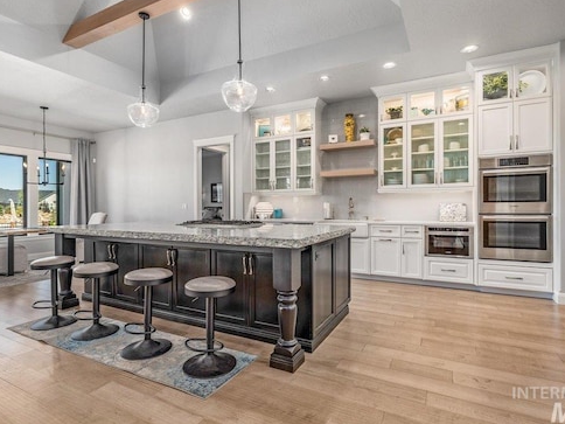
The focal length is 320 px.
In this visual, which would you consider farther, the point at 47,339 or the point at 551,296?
the point at 551,296

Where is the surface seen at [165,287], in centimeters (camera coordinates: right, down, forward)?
(-114, 74, 317)

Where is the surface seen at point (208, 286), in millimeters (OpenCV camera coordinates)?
(-488, 492, 2146)

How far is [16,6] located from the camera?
145 inches

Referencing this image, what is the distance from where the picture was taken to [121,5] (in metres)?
3.65

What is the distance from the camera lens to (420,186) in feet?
15.3

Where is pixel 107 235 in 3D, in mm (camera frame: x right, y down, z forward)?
(-1633, 218, 3046)

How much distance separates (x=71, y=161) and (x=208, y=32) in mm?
4896

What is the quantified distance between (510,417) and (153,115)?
4.21m

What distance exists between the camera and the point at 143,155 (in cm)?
711

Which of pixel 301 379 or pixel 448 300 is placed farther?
pixel 448 300

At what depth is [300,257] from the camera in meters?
2.42

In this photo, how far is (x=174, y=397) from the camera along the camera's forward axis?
1914mm

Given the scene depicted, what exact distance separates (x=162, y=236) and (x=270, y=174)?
133 inches

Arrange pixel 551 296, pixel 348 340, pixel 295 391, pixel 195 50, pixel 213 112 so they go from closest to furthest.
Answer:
pixel 295 391 < pixel 348 340 < pixel 551 296 < pixel 195 50 < pixel 213 112

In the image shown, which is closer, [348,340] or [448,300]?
[348,340]

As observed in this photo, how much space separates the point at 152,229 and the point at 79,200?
563cm

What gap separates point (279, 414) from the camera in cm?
176

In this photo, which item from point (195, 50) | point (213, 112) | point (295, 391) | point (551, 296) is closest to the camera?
point (295, 391)

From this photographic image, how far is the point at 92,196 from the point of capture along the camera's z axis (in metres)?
7.72

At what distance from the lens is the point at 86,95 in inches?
203

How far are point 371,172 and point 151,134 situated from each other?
475 centimetres

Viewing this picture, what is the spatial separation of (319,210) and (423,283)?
2.05 m
